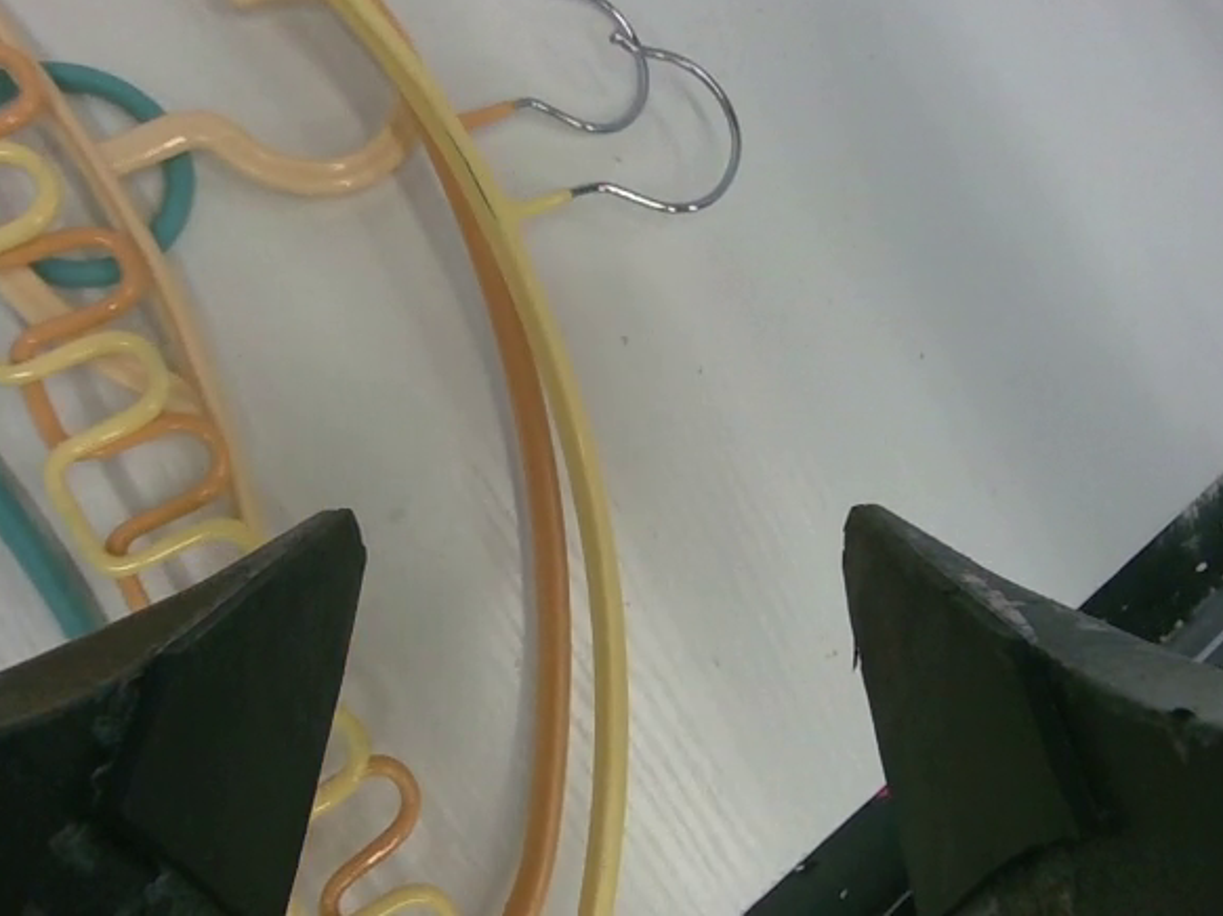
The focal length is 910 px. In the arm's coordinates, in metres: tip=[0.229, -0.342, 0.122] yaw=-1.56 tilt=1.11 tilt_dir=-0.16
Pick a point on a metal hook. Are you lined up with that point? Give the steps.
Metal hook: at (627, 43)
Going straight down, the gripper lands at: (477, 558)
Error right in the picture ~ 0.043 m
Error up in the picture ~ 0.162 m
Picture right, in the arm's axes = (cos(yaw), sin(yaw)) = (cos(-1.56), sin(-1.56)) = (0.011, -1.000)
Picture up, in the arm's axes = (-sin(yaw), cos(yaw)) = (1.000, 0.011)
Move = error right * picture right + error up * picture up = 0.043 * (0.011, -1.000) + 0.162 * (1.000, 0.011) = (0.162, -0.041) m
Target = tip + move = (0.229, -0.342) + (0.162, -0.041) = (0.391, -0.383) m
Length of the move = sqrt(0.162**2 + (-0.041)**2) = 0.167 m
Lined up (within 0.02 m)? 0.167 >= 0.02, so no
